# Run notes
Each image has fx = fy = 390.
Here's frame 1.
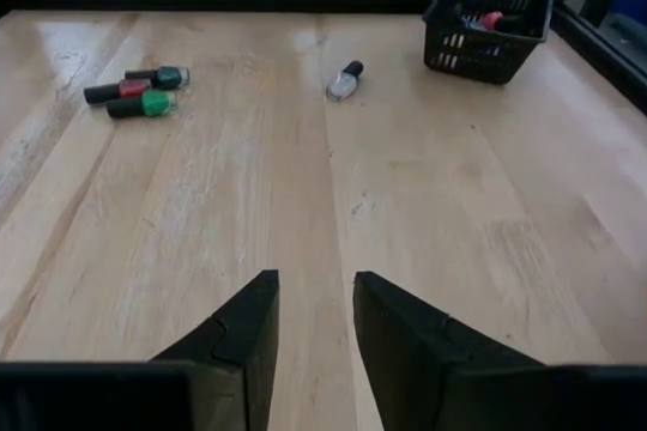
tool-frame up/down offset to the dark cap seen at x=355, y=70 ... 2.3 inches up
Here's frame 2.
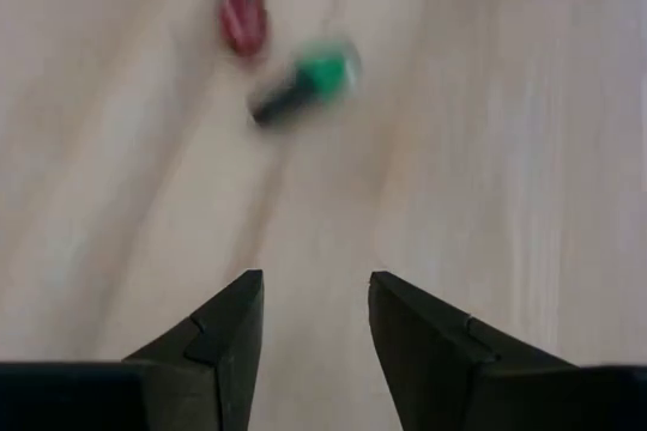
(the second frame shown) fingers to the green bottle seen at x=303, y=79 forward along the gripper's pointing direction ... 3.8 inches
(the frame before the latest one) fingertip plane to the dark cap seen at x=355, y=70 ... 12.7 inches
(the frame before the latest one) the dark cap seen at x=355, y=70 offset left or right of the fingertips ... 2.6 inches right
